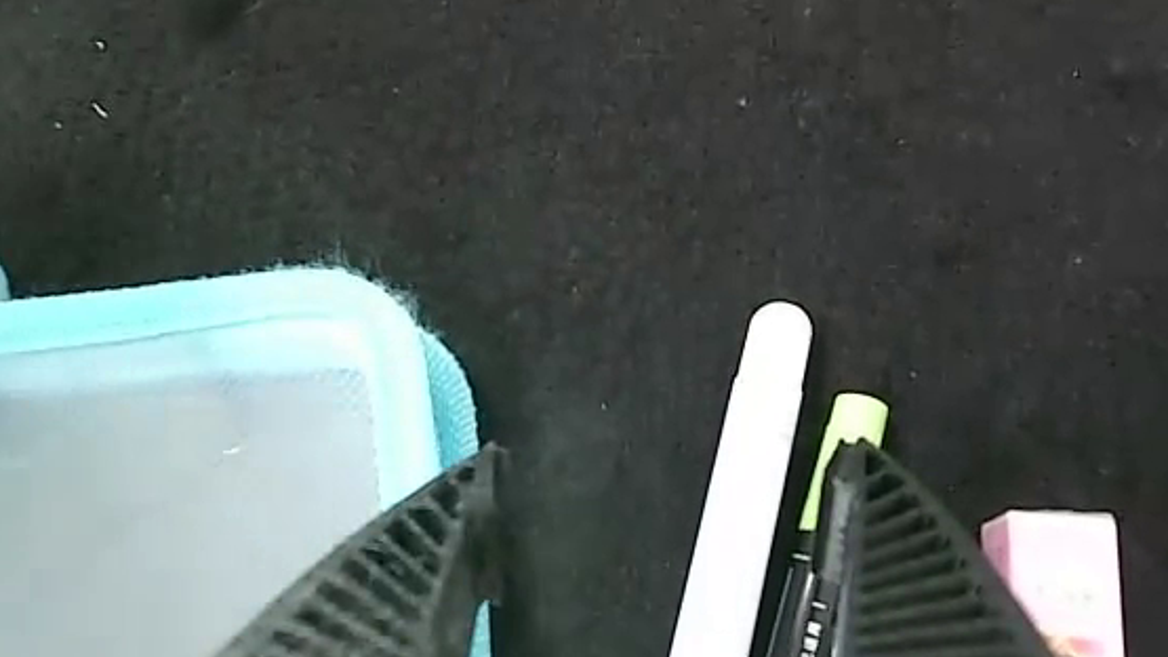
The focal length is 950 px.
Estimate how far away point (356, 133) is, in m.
0.21
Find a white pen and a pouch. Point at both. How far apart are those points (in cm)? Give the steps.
White pen: at (725, 556), depth ≈ 15.8 cm
Pouch: at (137, 493), depth ≈ 19.0 cm
Gap across the image ≈ 11.4 cm
Depth gap = 19.0 - 15.8 = 3.2 cm
Distance = √(gap across the image² + depth gap²) = √(11.4² + 3.2²) = 11.8 cm
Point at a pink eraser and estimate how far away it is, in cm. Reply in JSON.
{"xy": [1057, 605], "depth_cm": 13.9}
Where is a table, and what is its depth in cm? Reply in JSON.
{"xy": [562, 70], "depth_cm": 20.5}
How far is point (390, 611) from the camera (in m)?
0.10
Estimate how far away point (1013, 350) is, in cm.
17.3
